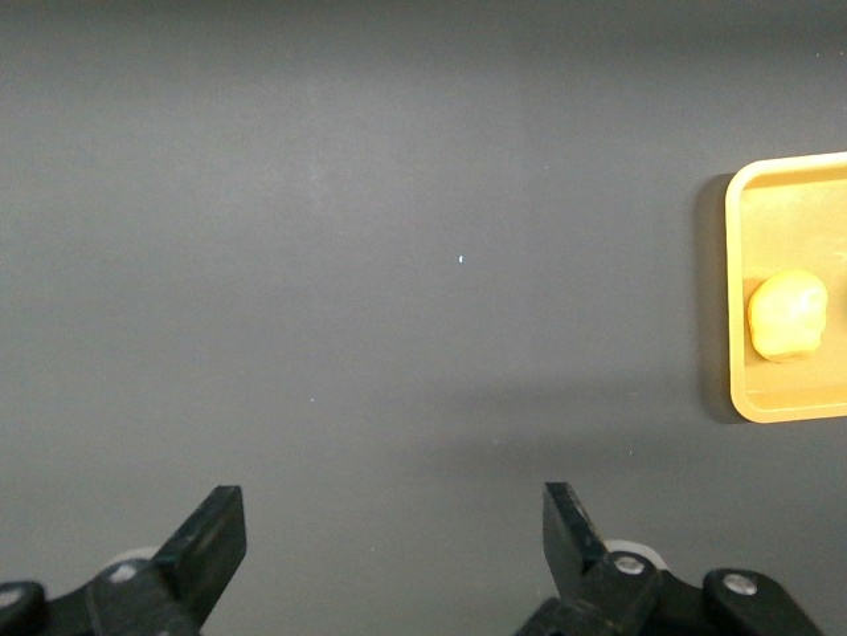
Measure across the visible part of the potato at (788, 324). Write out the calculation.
Physical size ≈ 8.7 cm
Endpoints: (788, 270), (788, 359)
Size in the image = 359 − 270 = 89 px
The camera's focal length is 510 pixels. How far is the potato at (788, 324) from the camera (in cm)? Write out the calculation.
Distance = focal length × physical size ÷ size in the image = 510 × 8.7 ÷ 89 = 49.9 cm
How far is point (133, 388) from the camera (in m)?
0.549
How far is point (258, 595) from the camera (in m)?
0.578
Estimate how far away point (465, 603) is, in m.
0.576
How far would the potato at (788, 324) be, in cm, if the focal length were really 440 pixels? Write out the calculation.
Distance = focal length × physical size ÷ size in the image = 440 × 8.7 ÷ 89 = 43.0 cm
